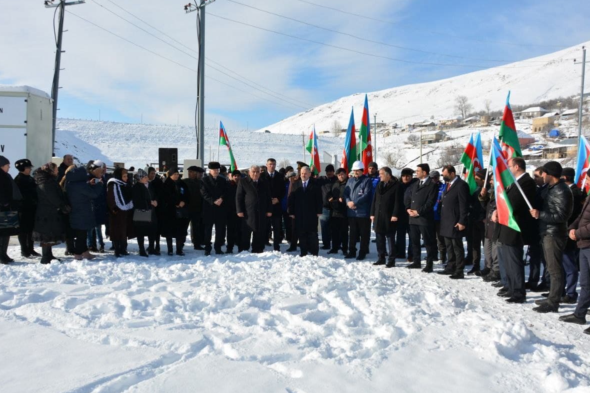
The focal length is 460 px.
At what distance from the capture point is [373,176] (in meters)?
10.2

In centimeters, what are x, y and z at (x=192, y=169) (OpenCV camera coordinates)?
(-226, -61, 1022)

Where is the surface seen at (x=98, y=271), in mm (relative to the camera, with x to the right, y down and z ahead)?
(-3058, 1172, 7190)

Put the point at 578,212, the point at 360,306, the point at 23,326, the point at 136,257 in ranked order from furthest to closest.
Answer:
1. the point at 136,257
2. the point at 578,212
3. the point at 360,306
4. the point at 23,326

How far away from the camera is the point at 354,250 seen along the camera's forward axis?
9946 mm

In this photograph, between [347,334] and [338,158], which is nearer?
[347,334]

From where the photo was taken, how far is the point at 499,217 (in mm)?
6469

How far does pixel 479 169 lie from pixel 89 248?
324 inches

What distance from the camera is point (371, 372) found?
387cm

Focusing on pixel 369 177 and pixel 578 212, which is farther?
pixel 369 177

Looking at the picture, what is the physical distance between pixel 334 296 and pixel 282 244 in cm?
598

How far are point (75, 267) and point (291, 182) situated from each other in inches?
180

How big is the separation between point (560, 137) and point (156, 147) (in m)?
63.7

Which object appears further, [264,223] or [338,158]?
[338,158]

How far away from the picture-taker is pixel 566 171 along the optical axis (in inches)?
312

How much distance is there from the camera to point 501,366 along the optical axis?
4061 millimetres

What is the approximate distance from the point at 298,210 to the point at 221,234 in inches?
67.1

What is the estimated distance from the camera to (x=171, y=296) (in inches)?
230

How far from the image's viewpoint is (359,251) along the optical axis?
31.6 feet

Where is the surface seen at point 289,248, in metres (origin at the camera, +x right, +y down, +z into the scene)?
(-0.12, 1.18, 10.54)

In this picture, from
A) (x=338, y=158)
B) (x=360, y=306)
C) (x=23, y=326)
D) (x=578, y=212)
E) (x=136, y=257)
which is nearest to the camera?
(x=23, y=326)

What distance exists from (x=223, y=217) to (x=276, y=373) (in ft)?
20.1

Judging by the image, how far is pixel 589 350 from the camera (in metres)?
4.71
